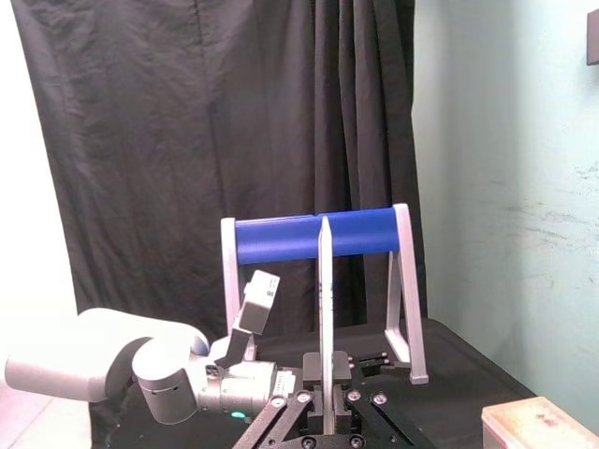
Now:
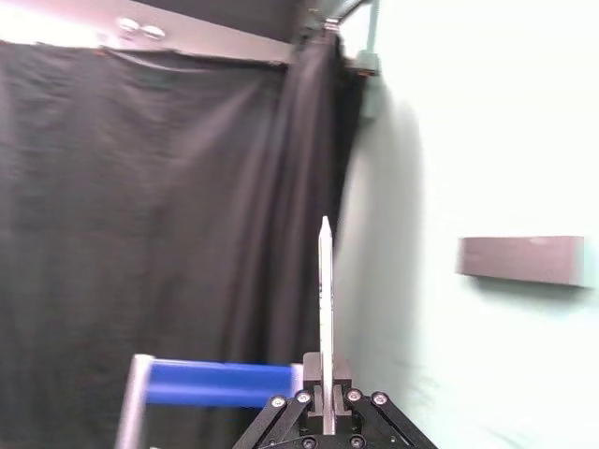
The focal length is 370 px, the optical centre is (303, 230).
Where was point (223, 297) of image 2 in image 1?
[298, 182]
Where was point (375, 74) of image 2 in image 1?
out of view
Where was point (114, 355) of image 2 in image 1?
[209, 259]
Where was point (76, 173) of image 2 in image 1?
[123, 89]
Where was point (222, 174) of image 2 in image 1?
[267, 48]
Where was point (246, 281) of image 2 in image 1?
[318, 156]
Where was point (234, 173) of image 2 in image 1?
[280, 43]
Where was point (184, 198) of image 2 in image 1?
[234, 86]
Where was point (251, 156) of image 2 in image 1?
[294, 17]
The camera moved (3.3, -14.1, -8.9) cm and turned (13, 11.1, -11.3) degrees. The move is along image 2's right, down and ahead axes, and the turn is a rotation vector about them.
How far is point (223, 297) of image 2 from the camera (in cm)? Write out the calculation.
Match in image 1: (298, 182)
Lens distortion: small
Corrected for the turn = (298, 182) rotated by (-13, -11.1, 11.3) degrees = (227, 259)
Shift in y = 259 - 297 = -38 px
Pixels from centre = 259 - 230 = 29 px
Depth = (focal length · move down - pixels from centre · move ahead) / shift = (370 · (-14.1) - 29 · (-8.9)) / (-38) = (-5217 - (-258.1)) / (-38) = -4958.9 / (-38) = 130.5 cm
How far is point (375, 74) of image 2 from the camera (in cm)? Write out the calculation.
Match in image 1: out of view, so can't triangulate
Depth by eye ≈ 139.2 cm
